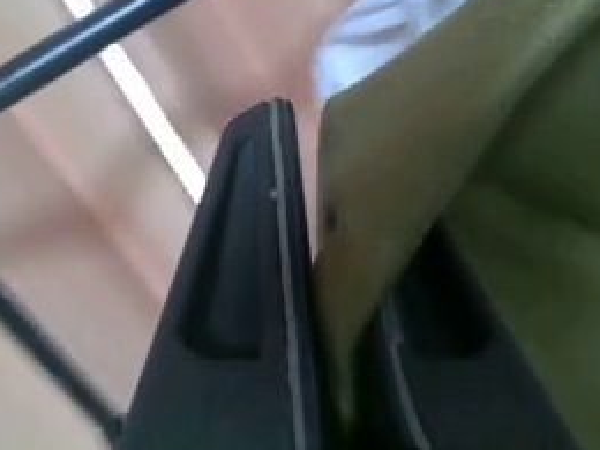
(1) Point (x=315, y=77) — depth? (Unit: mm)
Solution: 795 mm
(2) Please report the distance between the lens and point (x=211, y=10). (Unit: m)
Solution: 0.737 m
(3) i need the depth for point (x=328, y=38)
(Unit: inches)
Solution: 26.5 in
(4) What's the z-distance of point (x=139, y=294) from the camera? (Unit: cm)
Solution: 91.7 cm
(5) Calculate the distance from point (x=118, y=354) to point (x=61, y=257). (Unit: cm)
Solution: 16.6 cm
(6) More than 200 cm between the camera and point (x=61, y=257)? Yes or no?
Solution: No
